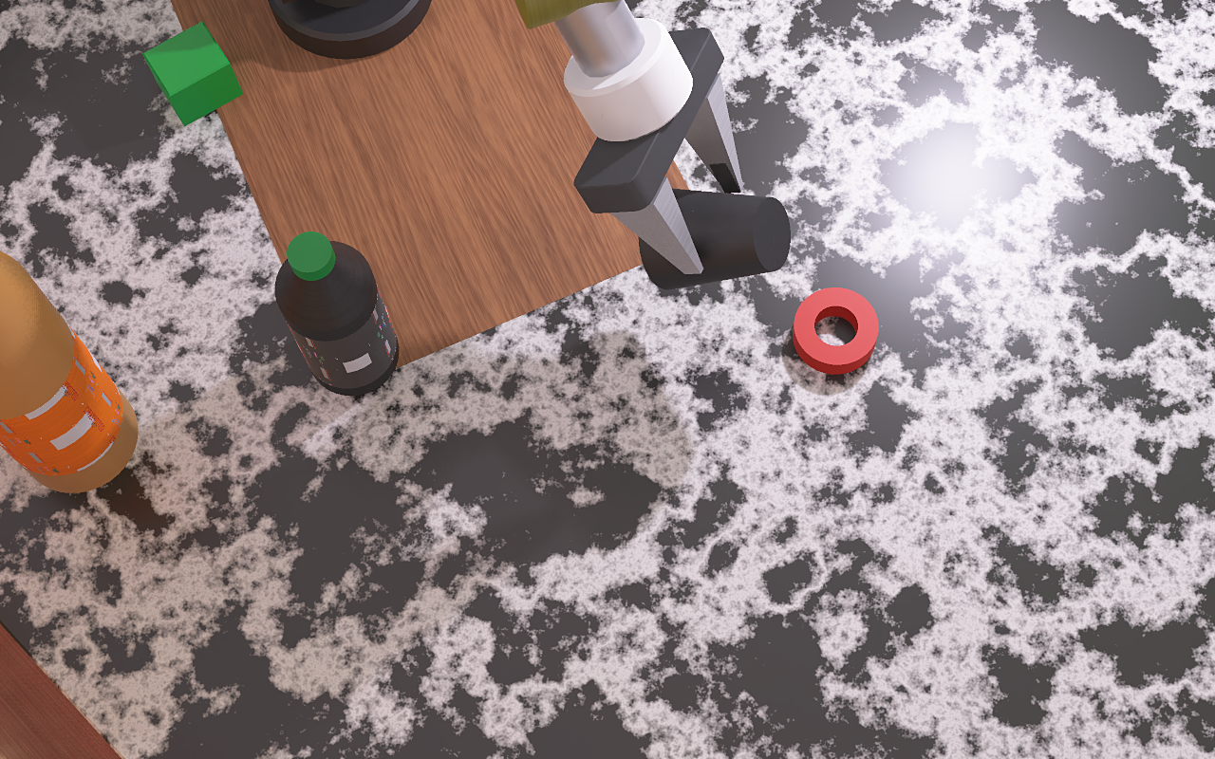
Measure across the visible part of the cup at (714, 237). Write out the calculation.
True span ≈ 6.2 cm
Endpoints: (706, 191), (722, 280)
Span in pixels = √((722 − 706)² + (280 − 191)²) = 90 px
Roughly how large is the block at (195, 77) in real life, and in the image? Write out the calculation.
True span ≈ 6.3 cm
Endpoints: (173, 37), (213, 109)
Span in pixels = √((213 − 173)² + (109 − 37)²) = 82 px
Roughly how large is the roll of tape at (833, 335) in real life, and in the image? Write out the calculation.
True span ≈ 6.6 cm
Endpoints: (826, 373), (843, 288)
Span in pixels = √((843 − 826)² + (373 − 288)²) = 87 px
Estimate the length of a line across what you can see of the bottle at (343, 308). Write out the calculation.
True span ≈ 6.7 cm
Endpoints: (292, 334), (379, 291)
Span in pixels = √((379 − 292)² + (334 − 291)²) = 97 px
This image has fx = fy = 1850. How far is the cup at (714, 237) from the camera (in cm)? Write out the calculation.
Distance from the camera = focal length × true span ÷ span in pixels = 1850 × 6.2 ÷ 90 = 127.4 cm
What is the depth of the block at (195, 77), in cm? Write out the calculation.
Distance from the camera = focal length × true span ÷ span in pixels = 1850 × 6.3 ÷ 82 = 142.1 cm
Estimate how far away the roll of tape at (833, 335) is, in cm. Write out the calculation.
Distance from the camera = focal length × true span ÷ span in pixels = 1850 × 6.6 ÷ 87 = 140.3 cm
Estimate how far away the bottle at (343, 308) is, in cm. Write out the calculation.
Distance from the camera = focal length × true span ÷ span in pixels = 1850 × 6.7 ÷ 97 = 127.8 cm
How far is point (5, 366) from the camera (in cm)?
114.9
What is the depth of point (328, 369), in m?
1.33
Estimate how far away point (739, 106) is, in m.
1.45
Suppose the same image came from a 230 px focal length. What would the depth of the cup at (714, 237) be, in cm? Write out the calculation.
Distance from the camera = focal length × true span ÷ span in pixels = 230 × 6.2 ÷ 90 = 15.8 cm
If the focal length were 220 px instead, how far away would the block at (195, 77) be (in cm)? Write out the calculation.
Distance from the camera = focal length × true span ÷ span in pixels = 220 × 6.3 ÷ 82 = 16.9 cm
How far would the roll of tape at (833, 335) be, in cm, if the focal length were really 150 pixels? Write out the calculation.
Distance from the camera = focal length × true span ÷ span in pixels = 150 × 6.6 ÷ 87 = 11.4 cm
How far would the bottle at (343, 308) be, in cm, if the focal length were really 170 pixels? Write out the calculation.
Distance from the camera = focal length × true span ÷ span in pixels = 170 × 6.7 ÷ 97 = 11.7 cm
